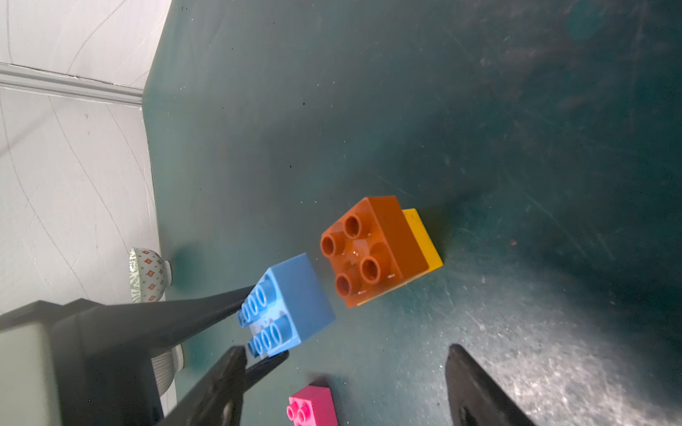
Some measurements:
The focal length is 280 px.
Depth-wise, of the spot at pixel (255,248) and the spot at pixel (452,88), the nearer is the spot at pixel (452,88).
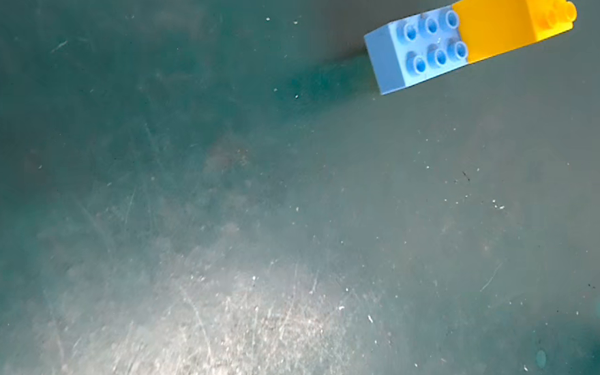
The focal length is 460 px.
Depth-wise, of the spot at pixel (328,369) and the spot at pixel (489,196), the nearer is the spot at pixel (328,369).
